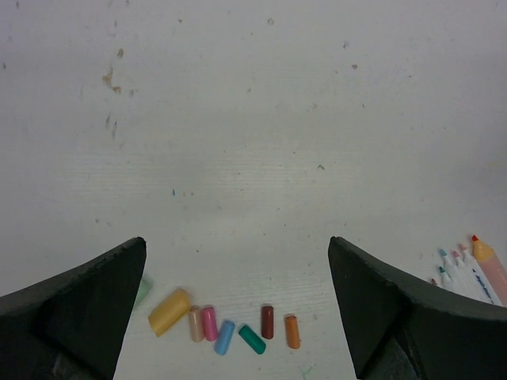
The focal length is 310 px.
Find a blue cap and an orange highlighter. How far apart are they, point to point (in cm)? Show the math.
Blue cap: at (223, 342), depth ~ 30.6 cm
Orange highlighter: at (486, 257), depth ~ 35.8 cm
Gap across the image ~ 31.2 cm
Depth gap = 35.8 - 30.6 = 5.2 cm
Straight-line distance = sqrt(gap across the image**2 + depth gap**2) = sqrt(31.2**2 + 5.2**2) = 31.6 cm
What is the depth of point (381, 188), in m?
0.35
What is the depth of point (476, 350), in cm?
5.5
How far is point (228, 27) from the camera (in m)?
0.33
